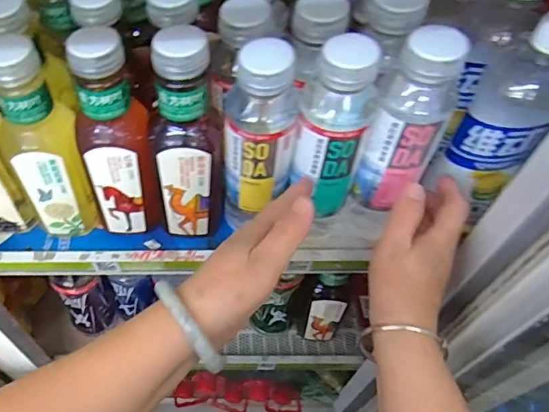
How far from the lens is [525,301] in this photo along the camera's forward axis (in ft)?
1.220

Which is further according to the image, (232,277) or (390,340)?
(390,340)

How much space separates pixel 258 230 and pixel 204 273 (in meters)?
0.047

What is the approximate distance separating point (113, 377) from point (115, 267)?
188 mm

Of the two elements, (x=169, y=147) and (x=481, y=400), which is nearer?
(x=169, y=147)

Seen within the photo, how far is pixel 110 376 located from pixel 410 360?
206mm

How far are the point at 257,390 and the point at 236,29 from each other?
2.020 ft

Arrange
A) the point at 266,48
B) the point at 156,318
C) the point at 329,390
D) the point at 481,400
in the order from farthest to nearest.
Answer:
the point at 329,390, the point at 481,400, the point at 266,48, the point at 156,318

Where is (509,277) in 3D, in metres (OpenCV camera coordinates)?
(0.159, 0.051, 0.375)

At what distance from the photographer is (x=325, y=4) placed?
389 millimetres

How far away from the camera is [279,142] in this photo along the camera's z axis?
0.391 meters

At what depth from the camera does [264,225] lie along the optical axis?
1.094 ft

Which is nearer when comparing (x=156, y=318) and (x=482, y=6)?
(x=156, y=318)

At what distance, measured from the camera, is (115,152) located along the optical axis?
0.391 metres

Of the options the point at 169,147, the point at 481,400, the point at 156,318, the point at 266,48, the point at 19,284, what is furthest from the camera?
the point at 19,284

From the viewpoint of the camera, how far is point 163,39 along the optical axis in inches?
13.56

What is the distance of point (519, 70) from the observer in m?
0.400

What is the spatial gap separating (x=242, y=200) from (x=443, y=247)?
0.537ft

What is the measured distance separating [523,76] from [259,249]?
0.765ft

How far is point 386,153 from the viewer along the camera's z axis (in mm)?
417

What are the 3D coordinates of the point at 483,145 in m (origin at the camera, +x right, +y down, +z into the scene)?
(0.160, -0.046, 0.432)

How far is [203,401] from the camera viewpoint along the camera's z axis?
2.878 feet

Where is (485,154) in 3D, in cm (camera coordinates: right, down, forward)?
(16.3, -3.9, 43.6)
